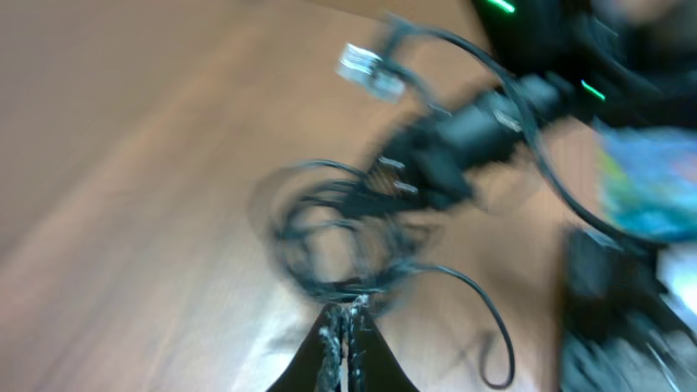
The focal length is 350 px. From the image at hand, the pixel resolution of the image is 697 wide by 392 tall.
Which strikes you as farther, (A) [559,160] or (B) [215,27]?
(B) [215,27]

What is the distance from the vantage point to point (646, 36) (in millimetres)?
196

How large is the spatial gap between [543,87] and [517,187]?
39.5 cm

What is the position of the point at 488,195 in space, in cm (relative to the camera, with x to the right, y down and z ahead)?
(22.7, -0.2, 57.9)

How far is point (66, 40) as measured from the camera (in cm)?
71.9

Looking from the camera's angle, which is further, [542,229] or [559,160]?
[559,160]

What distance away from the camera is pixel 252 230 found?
20.62 inches

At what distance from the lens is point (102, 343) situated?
0.433m

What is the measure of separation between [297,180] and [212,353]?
27.5 centimetres

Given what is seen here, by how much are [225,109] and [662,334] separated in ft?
2.225

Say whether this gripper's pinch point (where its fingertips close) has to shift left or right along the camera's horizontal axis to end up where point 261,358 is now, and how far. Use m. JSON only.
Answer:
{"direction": "left", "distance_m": 0.107}

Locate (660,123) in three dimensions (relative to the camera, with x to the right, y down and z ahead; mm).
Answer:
(177, -42, 200)

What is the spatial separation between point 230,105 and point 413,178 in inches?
19.75

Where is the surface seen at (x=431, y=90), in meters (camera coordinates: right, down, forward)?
(0.163, -0.210, 0.701)

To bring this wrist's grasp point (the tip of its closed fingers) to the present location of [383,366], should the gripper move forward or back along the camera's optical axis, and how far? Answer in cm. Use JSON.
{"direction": "back", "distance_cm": 3.3}

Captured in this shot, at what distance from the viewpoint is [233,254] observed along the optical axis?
503 millimetres

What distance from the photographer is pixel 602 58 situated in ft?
0.673

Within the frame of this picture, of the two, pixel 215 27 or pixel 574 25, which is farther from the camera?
pixel 215 27

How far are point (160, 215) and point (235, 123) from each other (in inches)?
8.06

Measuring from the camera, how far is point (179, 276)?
1.582 feet

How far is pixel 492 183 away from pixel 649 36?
0.408m

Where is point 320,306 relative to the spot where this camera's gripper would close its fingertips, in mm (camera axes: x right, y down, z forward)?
(-37, 112, 375)

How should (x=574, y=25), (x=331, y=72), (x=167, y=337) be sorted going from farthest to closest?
(x=331, y=72), (x=167, y=337), (x=574, y=25)

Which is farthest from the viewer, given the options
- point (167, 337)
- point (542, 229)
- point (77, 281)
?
point (542, 229)

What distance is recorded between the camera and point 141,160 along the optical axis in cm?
57.8

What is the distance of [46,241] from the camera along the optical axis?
1.633 feet

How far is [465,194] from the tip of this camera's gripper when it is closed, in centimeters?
16.5
